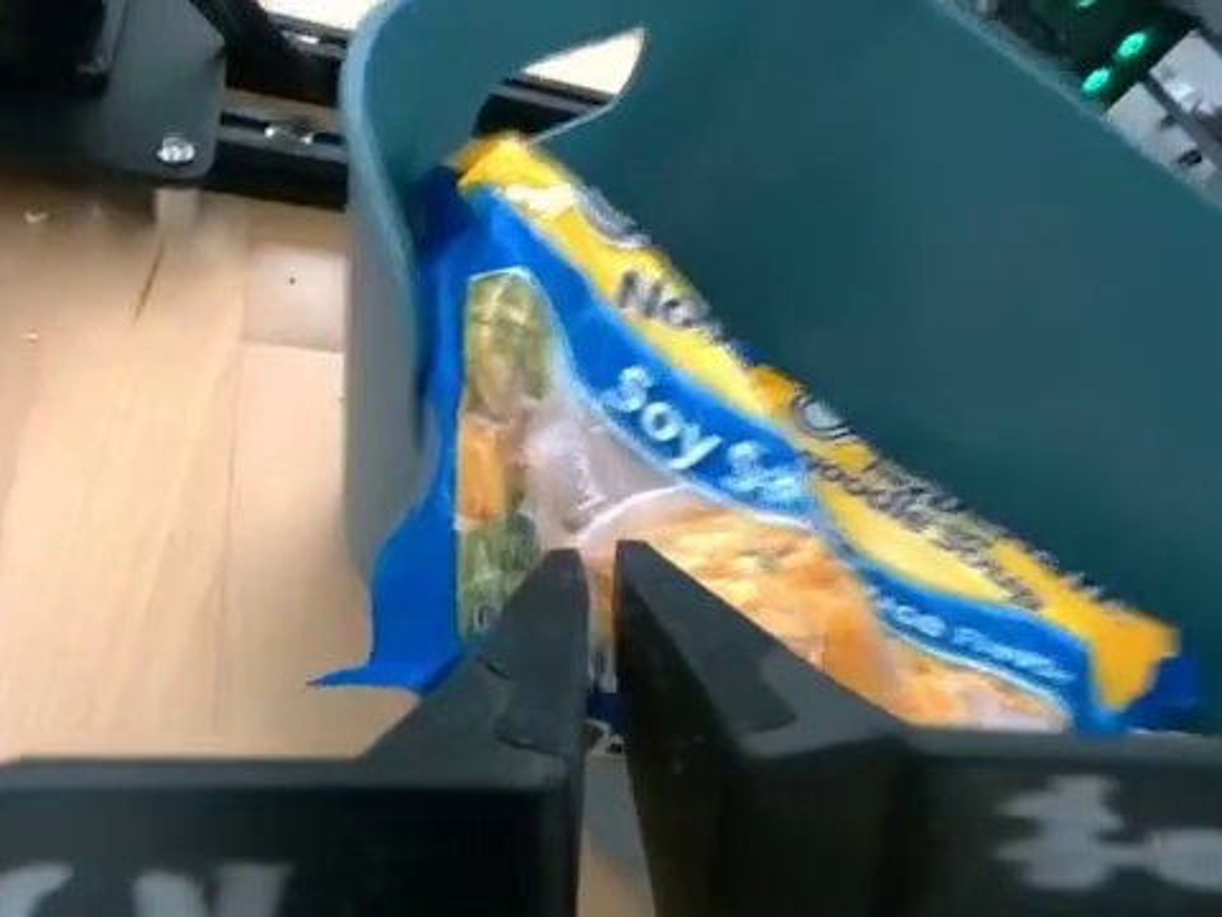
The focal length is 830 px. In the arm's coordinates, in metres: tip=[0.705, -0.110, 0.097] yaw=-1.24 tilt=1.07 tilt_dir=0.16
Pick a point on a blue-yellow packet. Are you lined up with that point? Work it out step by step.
Blue-yellow packet: at (714, 513)
Where the gripper would land if lowered vertically: (426, 808)
Offset right in the image ~ 0.021 m
Offset up in the image ~ 0.019 m
Image right, in the arm's axes = (cos(yaw), sin(yaw)) = (cos(-1.24), sin(-1.24)) = (0.325, -0.946)
Image up, in the arm's axes = (-sin(yaw), cos(yaw)) = (0.946, 0.325)
Move = offset right * image right + offset up * image up = 0.021 * (0.325, -0.946) + 0.019 * (0.946, 0.325) = (0.025, -0.014) m
Goal = tip + move = (0.705, -0.110) + (0.025, -0.014) = (0.730, -0.124) m
Length of the move = sqrt(0.025**2 + (-0.014)**2) = 0.029 m
Lined up (within 0.02 m)? 0.029 >= 0.02, so no
